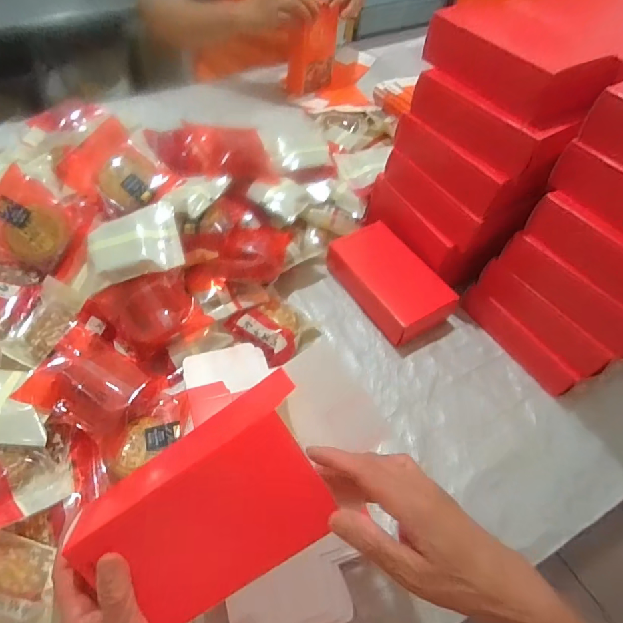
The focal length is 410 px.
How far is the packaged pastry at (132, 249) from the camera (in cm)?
51.5
